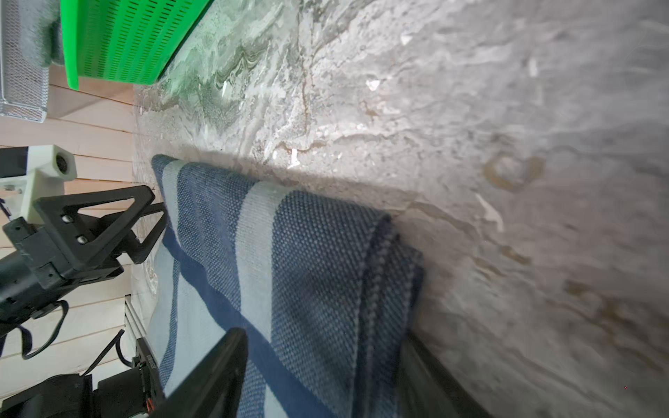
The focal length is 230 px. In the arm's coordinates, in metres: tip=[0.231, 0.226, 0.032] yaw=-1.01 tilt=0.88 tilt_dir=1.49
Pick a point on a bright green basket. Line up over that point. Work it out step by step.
Bright green basket: at (124, 38)
Spot straight below the gripper: (324, 340)
Offset right in the image ≈ -0.270 m
Offset up in the image ≈ 0.224 m
Image right, in the arm's axes = (cos(yaw), sin(yaw)) = (cos(-1.01), sin(-1.01)) = (0.532, -0.847)
Image up, in the arm's axes = (-sin(yaw), cos(yaw)) = (0.847, 0.532)
Move = offset right × image right + offset up × image up = -0.270 × (0.532, -0.847) + 0.224 × (0.847, 0.532) = (0.046, 0.348) m
Target = tip + move = (0.231, 0.226) + (0.046, 0.348) = (0.277, 0.574) m
Length of the move = √(0.046² + 0.348²) = 0.351 m
Lined up already (within 0.02 m)? 0.351 ≥ 0.02, so no
